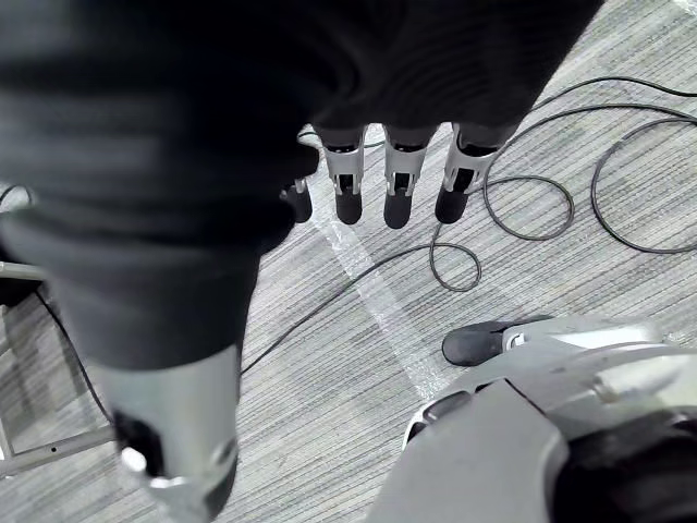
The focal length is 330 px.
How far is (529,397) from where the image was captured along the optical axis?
0.428 ft

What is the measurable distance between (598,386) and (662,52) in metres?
0.707

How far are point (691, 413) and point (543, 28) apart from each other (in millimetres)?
123

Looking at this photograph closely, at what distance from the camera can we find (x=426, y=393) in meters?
0.587

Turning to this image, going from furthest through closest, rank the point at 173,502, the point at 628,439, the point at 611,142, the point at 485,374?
the point at 611,142 → the point at 485,374 → the point at 628,439 → the point at 173,502

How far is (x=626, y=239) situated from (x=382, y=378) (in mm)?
455

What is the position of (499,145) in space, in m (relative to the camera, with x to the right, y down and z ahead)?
(0.058, -0.047, 0.120)

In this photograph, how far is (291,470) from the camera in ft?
2.138

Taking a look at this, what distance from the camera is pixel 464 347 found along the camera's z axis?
21.39 inches

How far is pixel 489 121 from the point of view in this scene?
87 millimetres

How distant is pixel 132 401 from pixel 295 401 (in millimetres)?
648

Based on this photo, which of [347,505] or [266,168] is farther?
[347,505]

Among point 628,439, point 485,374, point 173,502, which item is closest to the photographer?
point 173,502

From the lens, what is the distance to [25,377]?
2.862 ft

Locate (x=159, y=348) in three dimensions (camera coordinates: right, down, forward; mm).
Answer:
(-32, 13, 59)

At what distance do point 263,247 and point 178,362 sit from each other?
1.04 inches

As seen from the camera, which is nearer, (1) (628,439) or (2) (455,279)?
(1) (628,439)

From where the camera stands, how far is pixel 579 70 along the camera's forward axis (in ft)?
1.831

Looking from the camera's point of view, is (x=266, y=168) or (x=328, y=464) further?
(x=328, y=464)

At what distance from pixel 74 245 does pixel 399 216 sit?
154 millimetres

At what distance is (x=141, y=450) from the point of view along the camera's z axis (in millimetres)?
65

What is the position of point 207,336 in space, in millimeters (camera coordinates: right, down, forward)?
(-25, 12, 62)

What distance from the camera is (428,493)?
4.34 inches
